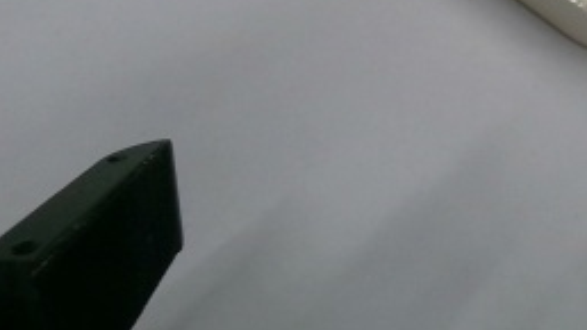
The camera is 12 cm above the tabletop.
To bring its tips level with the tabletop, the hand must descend 2 cm.
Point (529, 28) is 0 cm above the tabletop.
